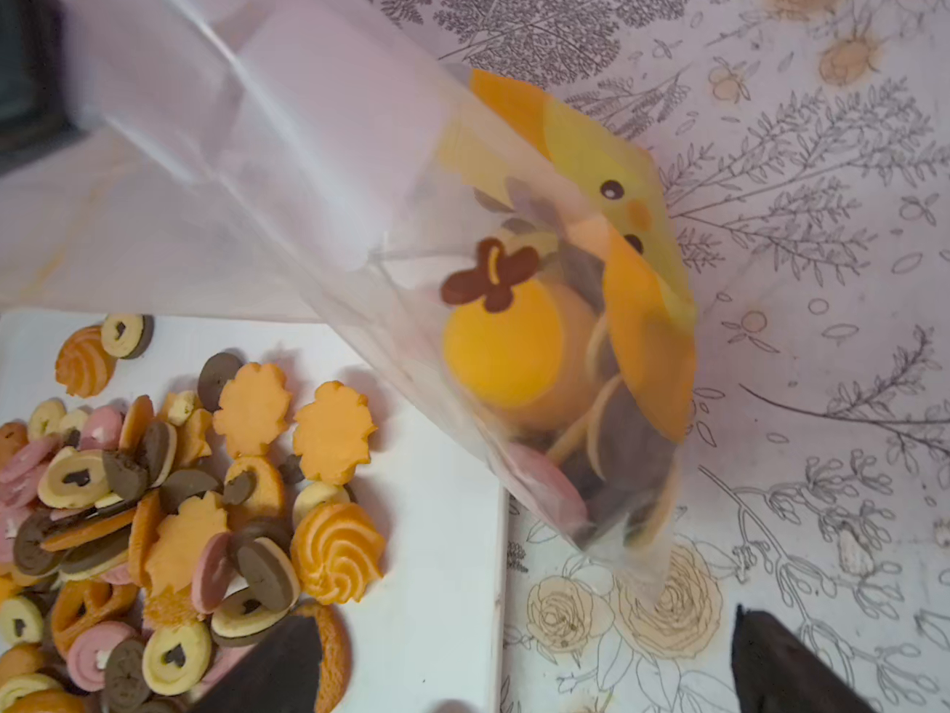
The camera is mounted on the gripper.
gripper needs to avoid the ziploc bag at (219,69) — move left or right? right
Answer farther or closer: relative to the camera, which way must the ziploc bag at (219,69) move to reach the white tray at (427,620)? farther
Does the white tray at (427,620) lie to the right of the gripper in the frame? no
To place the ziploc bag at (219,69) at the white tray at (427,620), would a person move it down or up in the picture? down
